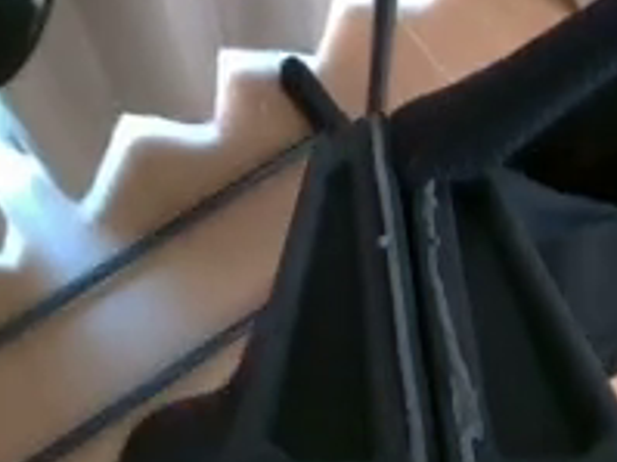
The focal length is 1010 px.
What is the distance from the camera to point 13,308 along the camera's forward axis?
131.0cm

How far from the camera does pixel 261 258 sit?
4.351 ft

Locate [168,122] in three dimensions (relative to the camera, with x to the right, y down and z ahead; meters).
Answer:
(-0.186, -0.149, 1.365)

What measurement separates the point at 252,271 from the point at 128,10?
1.283 feet

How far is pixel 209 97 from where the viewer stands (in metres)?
1.344

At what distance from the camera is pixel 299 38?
136.3 cm

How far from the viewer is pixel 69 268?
4.353 feet

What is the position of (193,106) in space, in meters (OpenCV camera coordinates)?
(-0.148, -0.165, 1.328)

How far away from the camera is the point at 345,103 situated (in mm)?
1400

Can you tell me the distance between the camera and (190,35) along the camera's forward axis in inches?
47.10

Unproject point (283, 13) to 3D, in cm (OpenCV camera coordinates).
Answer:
(-3.0, -28.3, 130.2)

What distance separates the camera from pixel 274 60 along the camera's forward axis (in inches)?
55.53

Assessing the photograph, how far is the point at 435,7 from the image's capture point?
1452 millimetres
